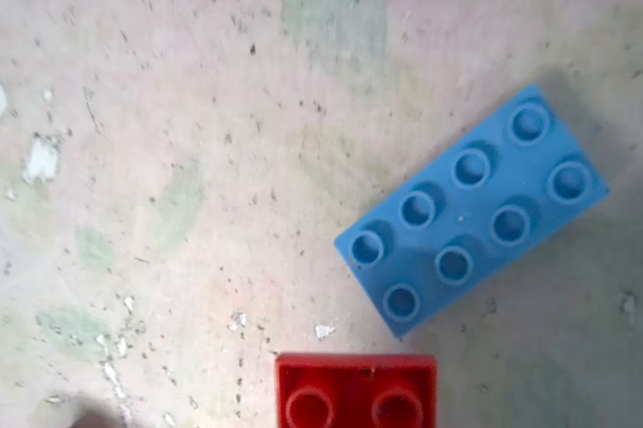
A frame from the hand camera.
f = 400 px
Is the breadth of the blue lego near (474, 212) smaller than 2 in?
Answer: Yes.
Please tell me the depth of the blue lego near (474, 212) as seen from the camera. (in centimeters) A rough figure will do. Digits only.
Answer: 10
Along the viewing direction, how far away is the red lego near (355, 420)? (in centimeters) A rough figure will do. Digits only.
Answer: 8
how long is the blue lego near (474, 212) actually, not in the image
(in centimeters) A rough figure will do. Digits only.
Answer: 6
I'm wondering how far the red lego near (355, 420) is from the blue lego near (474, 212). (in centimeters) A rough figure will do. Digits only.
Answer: 6
